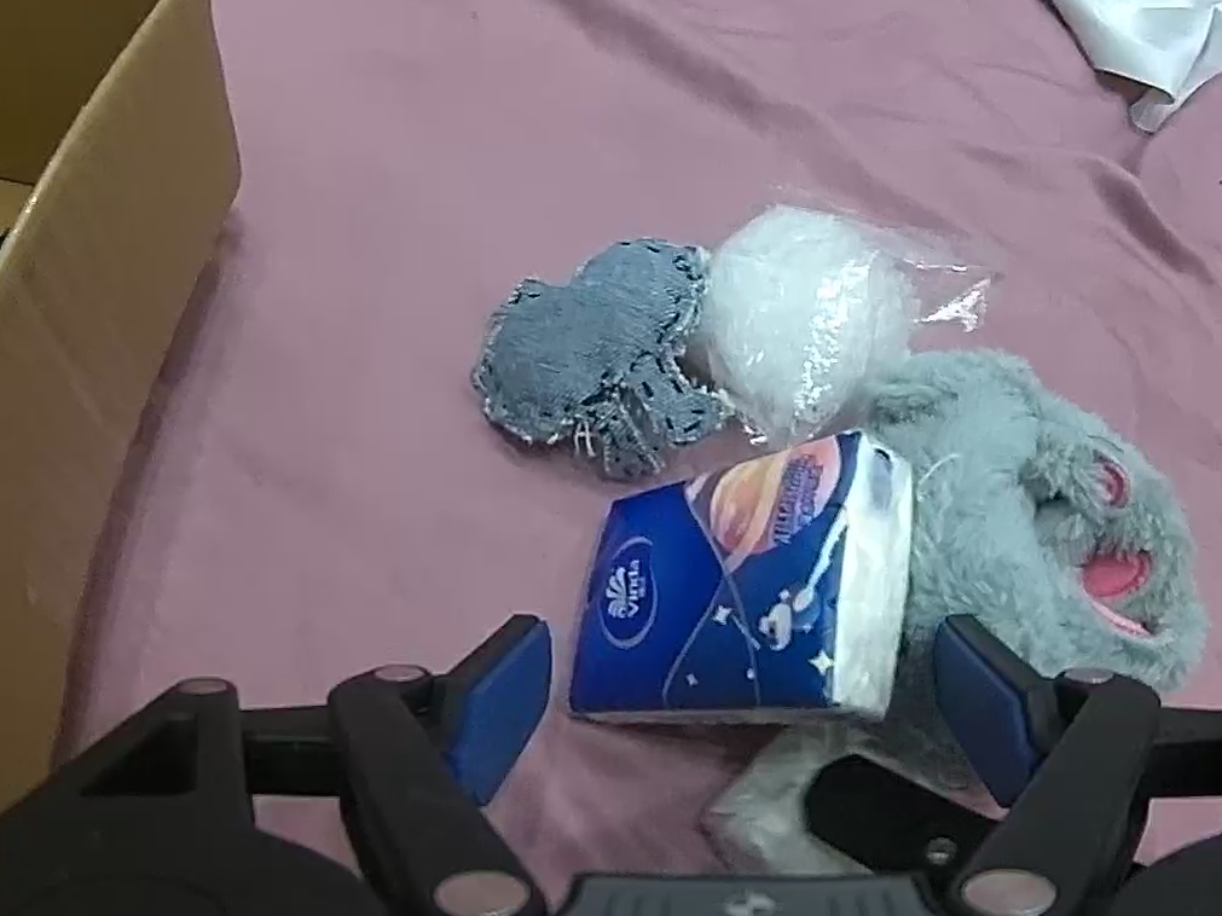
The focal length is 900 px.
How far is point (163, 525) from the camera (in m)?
0.181
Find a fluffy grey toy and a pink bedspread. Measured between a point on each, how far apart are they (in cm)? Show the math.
Fluffy grey toy: at (577, 360), depth ≈ 21.1 cm
Pink bedspread: at (530, 33), depth ≈ 29.1 cm
Offset in the image plane ≈ 12.7 cm
Depth offset = 29.1 - 21.1 = 8.0 cm
Distance = sqrt(offset in the image plane^2 + depth offset^2) = sqrt(12.7^2 + 8.0^2) = 15.0 cm
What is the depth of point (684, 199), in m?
0.270
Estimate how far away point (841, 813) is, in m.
0.163
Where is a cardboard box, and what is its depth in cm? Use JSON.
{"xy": [87, 44], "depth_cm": 16.0}
